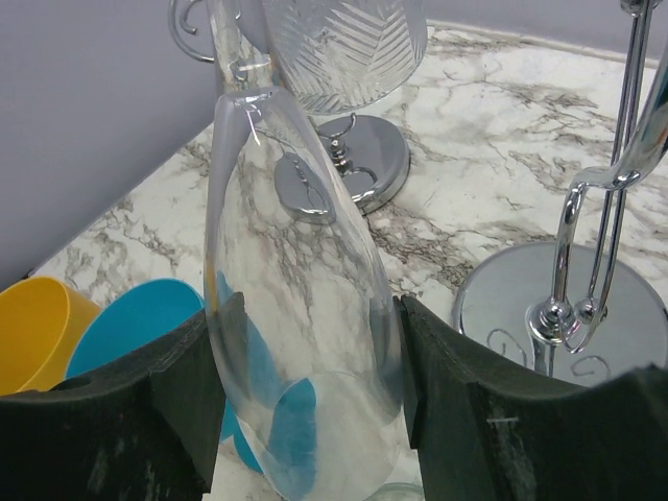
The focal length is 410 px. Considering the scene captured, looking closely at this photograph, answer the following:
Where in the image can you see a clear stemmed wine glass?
(293, 262)

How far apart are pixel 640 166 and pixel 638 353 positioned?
0.20m

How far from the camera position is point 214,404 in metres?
0.12

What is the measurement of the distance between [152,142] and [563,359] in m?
0.60

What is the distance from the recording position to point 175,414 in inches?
3.57

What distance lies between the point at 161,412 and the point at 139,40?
0.60m

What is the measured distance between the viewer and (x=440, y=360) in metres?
0.09

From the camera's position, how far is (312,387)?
0.12 meters

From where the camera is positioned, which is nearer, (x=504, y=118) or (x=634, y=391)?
(x=634, y=391)

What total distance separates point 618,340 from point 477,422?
0.856 ft

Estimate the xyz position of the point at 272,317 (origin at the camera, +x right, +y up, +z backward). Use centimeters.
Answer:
(-1.7, -1.7, -10.6)

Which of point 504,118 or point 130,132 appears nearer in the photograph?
point 504,118

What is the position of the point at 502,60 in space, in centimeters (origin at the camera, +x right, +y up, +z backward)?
(20.2, 23.6, -49.4)

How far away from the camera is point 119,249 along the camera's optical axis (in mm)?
513

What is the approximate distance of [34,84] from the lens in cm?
49.0

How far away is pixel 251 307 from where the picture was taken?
10.5cm

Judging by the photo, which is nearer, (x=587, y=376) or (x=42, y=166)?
(x=587, y=376)

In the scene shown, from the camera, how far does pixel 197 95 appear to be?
2.055 feet
